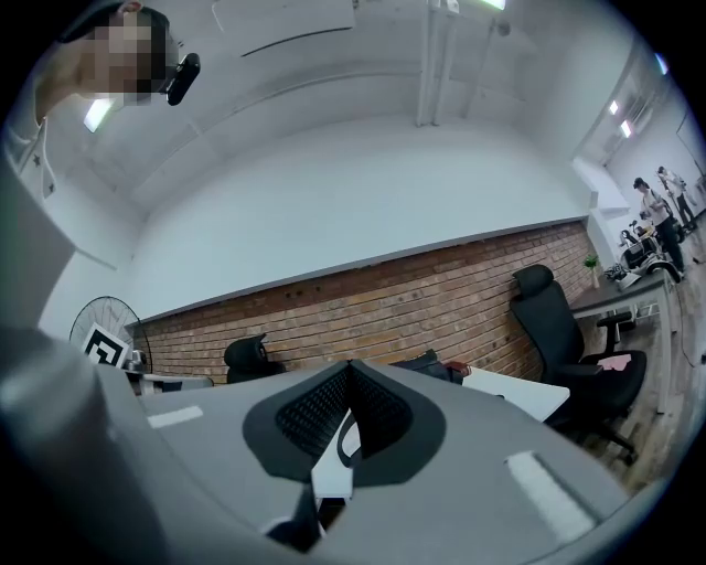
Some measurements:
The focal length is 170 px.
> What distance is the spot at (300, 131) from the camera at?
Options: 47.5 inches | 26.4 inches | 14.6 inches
47.5 inches
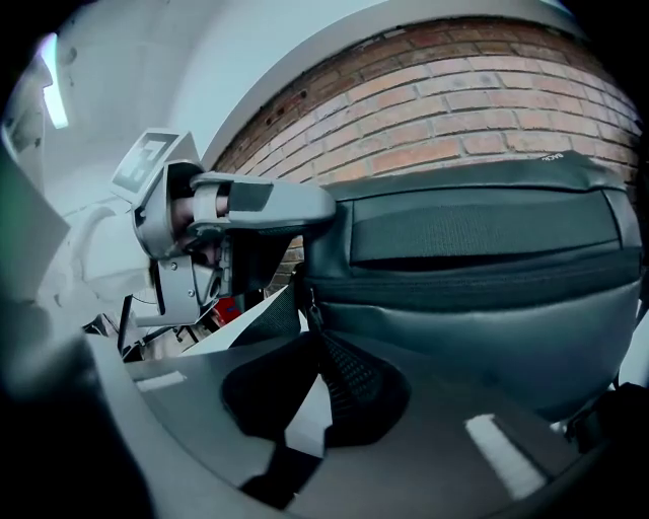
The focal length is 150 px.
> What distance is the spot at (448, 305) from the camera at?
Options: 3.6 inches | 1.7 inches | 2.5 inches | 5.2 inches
3.6 inches
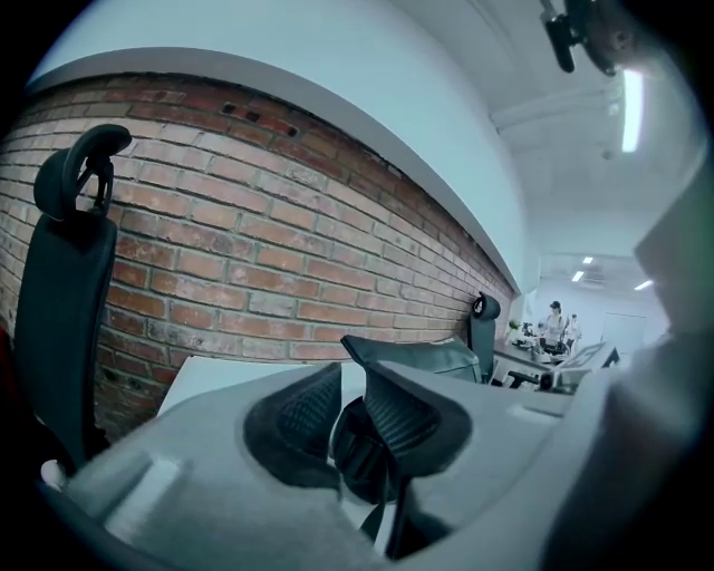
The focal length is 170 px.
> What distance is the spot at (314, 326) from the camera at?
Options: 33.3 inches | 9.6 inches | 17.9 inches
17.9 inches
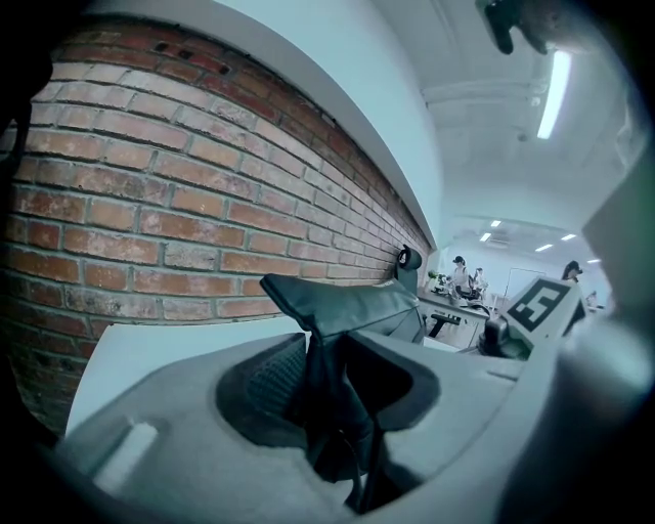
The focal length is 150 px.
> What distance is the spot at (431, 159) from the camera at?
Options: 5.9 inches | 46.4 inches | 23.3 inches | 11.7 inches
46.4 inches
